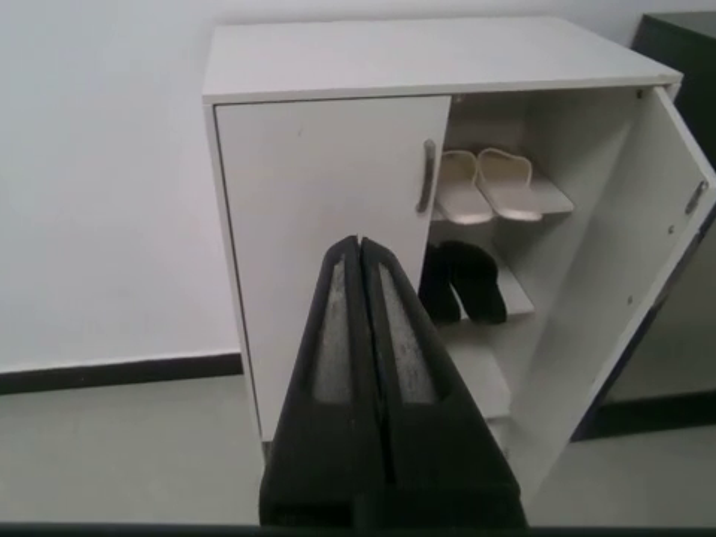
Question: The spot at (x=3, y=492) closer than the spot at (x=175, y=121)? Return a boolean.
Answer: false

Question: camera to the spot at (x=555, y=126) distance pls
Answer in mm.
Answer: 781 mm

Question: Estimate the real-world distance between the spot at (x=209, y=452) and the spot at (x=3, y=149). Answer in mm.
Answer: 680 mm

Question: is the spot at (x=3, y=149) further away than 1300 mm from cam
Return a boolean.
Answer: false

Question: Which one is deeper in the image, the spot at (x=209, y=452) or the spot at (x=287, y=251)?
Answer: the spot at (x=209, y=452)

